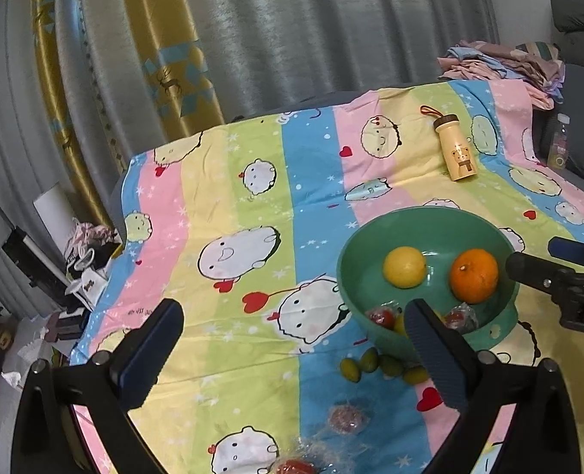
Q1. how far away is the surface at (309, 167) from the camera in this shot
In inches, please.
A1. I'd say 21.7 inches.

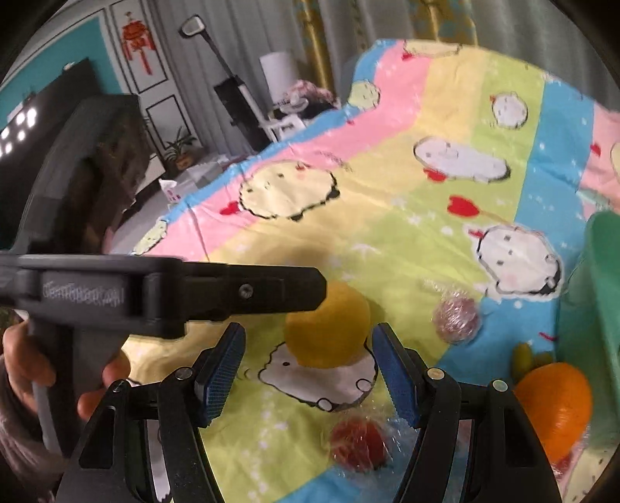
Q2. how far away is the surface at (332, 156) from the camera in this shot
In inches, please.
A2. I'd say 13.9 inches.

